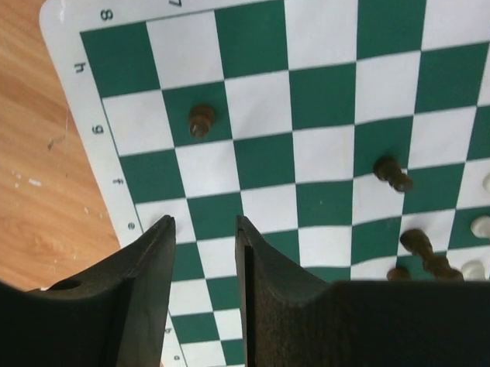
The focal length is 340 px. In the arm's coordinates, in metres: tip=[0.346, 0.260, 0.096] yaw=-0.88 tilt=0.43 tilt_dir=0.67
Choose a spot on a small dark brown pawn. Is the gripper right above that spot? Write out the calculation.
Small dark brown pawn: at (388, 173)
Where the gripper would land: (208, 161)
Gap right in the picture ≈ 0.112 m
Gap up in the picture ≈ -0.002 m
Picture right, in the arm's axes = (cos(yaw), sin(yaw)) = (cos(-0.88), sin(-0.88)) = (0.637, -0.771)
Picture up, in the arm's axes = (-sin(yaw), cos(yaw)) = (0.771, 0.637)
Move = gap right × picture right + gap up × picture up = 0.112 × (0.637, -0.771) + (-0.002) × (0.771, 0.637) = (0.070, -0.088) m
Goal = tip + move = (0.346, 0.260) + (0.070, -0.088) = (0.416, 0.172) m
Length of the move = √(0.070² + (-0.088)²) = 0.112 m
Lined up (within 0.02 m)? 0.112 ≥ 0.02, so no
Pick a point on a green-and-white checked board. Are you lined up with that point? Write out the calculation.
Green-and-white checked board: at (343, 80)
Where the gripper would land: (208, 161)
Gap right in the picture ≈ 0.079 m
Gap up in the picture ≈ 0.052 m
Picture right, in the arm's axes = (cos(yaw), sin(yaw)) = (cos(-0.88), sin(-0.88)) = (0.637, -0.771)
Picture up, in the arm's axes = (-sin(yaw), cos(yaw)) = (0.771, 0.637)
Move = gap right × picture right + gap up × picture up = 0.079 × (0.637, -0.771) + 0.052 × (0.771, 0.637) = (0.090, -0.028) m
Goal = tip + move = (0.346, 0.260) + (0.090, -0.028) = (0.436, 0.232) m
Length of the move = √(0.090² + (-0.028)²) = 0.094 m
Lined up (within 0.02 m)? 0.094 ≥ 0.02, so no
